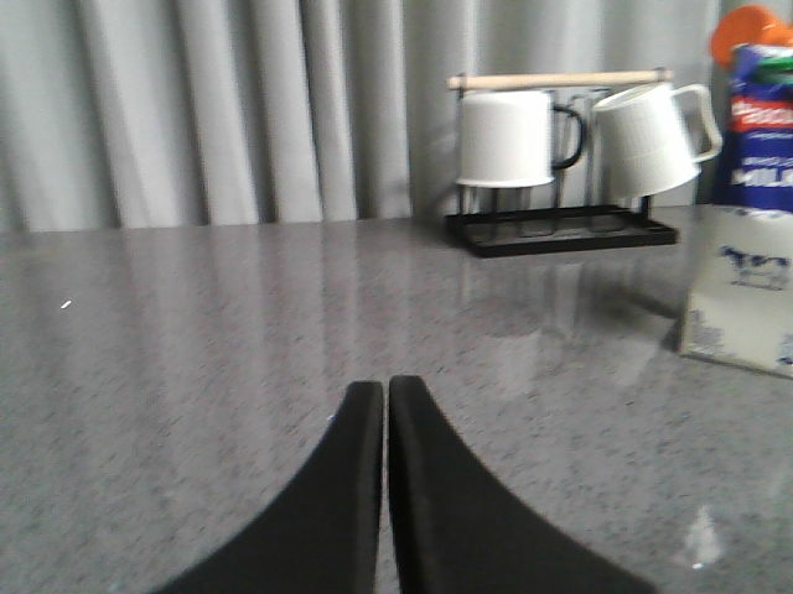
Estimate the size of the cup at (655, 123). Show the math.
Real span ≈ 10.4 cm
Opposite edges: (646, 85), (672, 187)
Span in the image = √((672 − 646)² + (187 − 85)²) = 105 px
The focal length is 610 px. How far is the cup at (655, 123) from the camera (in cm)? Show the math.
Distance = focal length × real span / span in the image = 610 × 10.4 / 105 = 60.4 cm
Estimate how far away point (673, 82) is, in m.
0.748
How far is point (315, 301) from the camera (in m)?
0.520
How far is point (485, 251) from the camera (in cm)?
62.5
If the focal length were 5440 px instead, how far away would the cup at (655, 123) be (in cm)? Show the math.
Distance = focal length × real span / span in the image = 5440 × 10.4 / 105 = 538.8 cm
